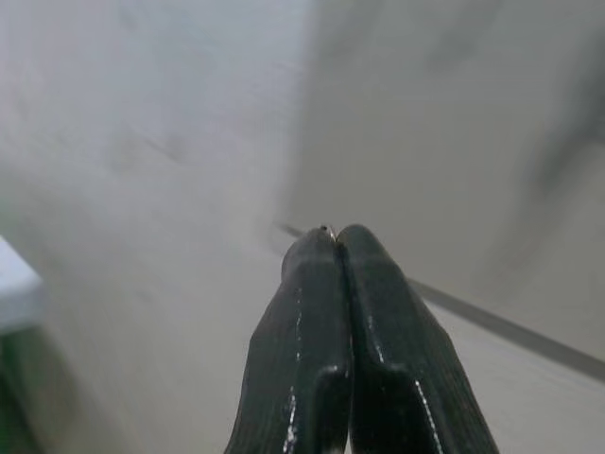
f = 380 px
Report the depth value at the spot at <341, 102>. Answer in centimeters. Answer in a sentence. Answer: The depth is 20.3 centimeters.
Is the spot at <315, 54> nearer than 9 centimeters to the camera or not? Answer yes or no. Answer: No.
What is the depth value of the spot at <267, 179> (centimeters)? Tell me briefly. Answer: 25.5 centimeters or so.
If you measured straight from the spot at <315, 54> to the spot at <513, 347> with a ruler, what would you get (centimeters)? Tell me briefly. Answer: About 17.7 centimeters, straight-line.
distance camera the spot at <121, 208>
Answer in centimeters. Tell me briefly. Answer: About 40.8 centimeters.
How far is the spot at <121, 208> away from the spot at <297, 72> (centimeters)? Tell me briefly. Answer: Looks like 27.7 centimeters.
Please determine how far apart the spot at <341, 102> and the spot at <267, 179> are. Answer in centimeters. Tell me briefly. Answer: Somewhere around 7.7 centimeters.
Tell me the distance from the viewpoint to the spot at <297, 72>. Answer in centimeters. Answer in a sentence. Answer: The spot at <297, 72> sits about 22.1 centimeters away.
